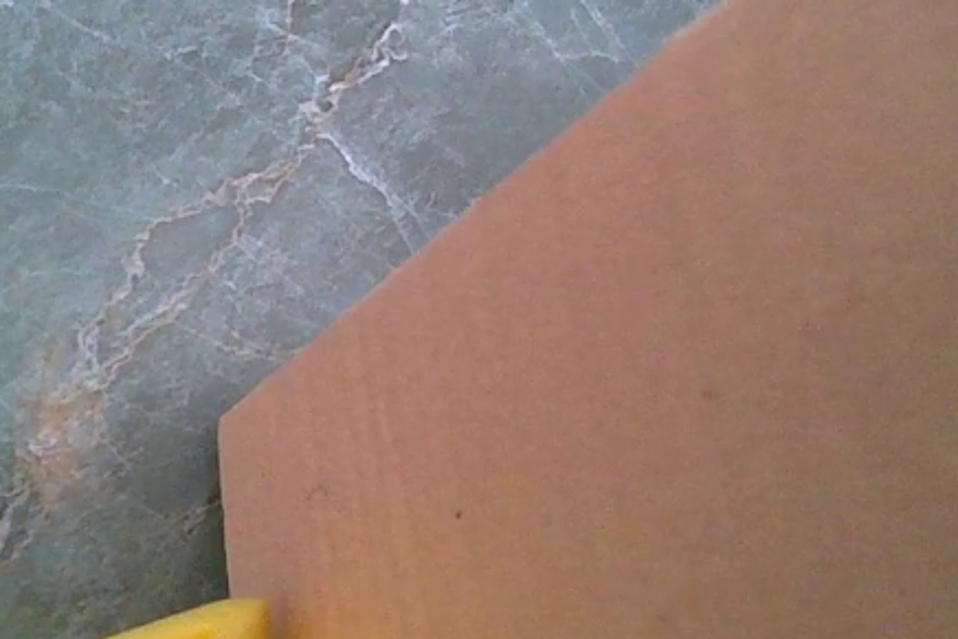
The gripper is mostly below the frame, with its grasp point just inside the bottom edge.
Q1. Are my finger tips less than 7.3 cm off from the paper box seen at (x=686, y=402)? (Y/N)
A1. Y.

